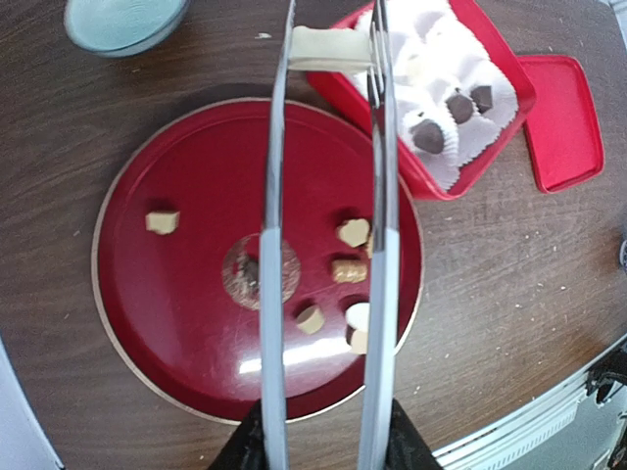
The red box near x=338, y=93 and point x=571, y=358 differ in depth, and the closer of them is the red box near x=338, y=93.
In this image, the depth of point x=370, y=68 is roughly 9.0 centimeters.
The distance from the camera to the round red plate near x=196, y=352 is 29.1 centimeters.
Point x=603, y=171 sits 39.9 centimeters from the camera.
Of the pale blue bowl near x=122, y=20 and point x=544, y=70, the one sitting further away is point x=544, y=70.
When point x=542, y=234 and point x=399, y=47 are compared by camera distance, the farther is point x=542, y=234.
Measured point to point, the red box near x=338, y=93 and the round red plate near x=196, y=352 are 27.1 centimeters apart.
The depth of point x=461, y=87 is 29.9 centimeters.
